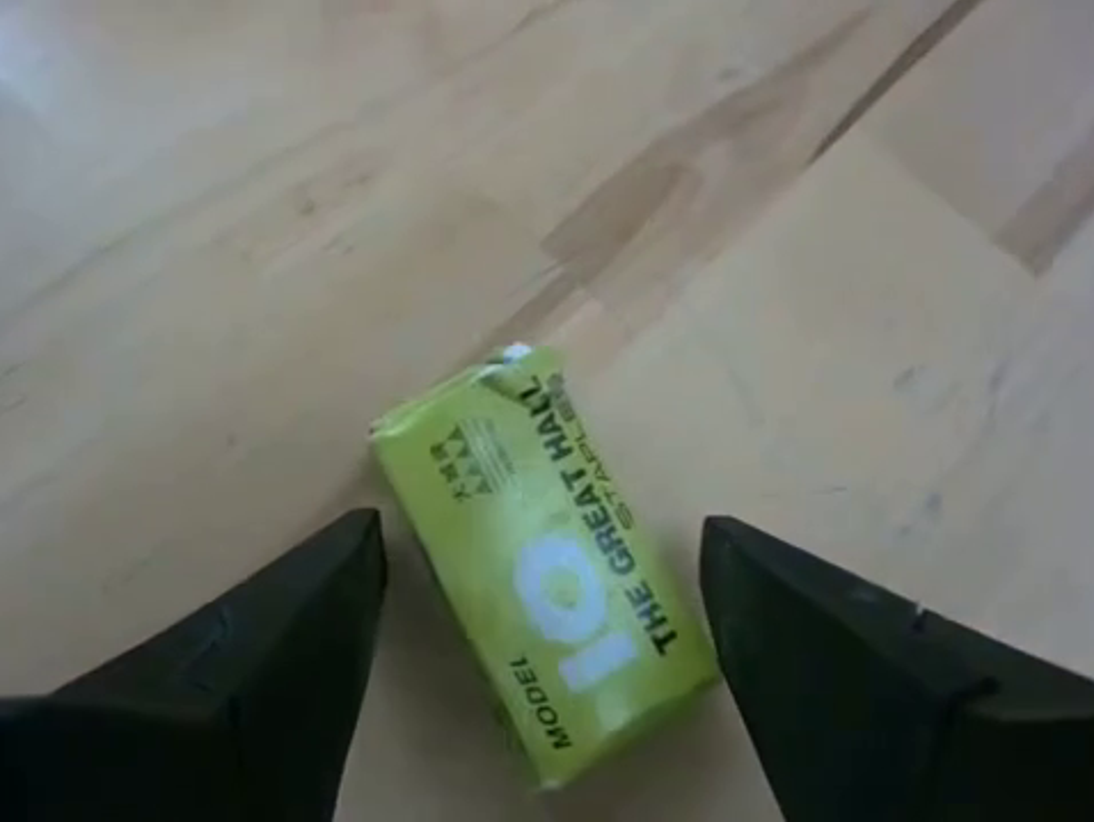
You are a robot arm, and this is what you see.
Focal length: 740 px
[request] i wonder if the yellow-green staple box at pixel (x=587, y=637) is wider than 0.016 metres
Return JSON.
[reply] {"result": true}
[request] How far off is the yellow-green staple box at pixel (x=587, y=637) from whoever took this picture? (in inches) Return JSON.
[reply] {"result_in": 3.9}
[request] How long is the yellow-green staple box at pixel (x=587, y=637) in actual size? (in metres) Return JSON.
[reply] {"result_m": 0.054}
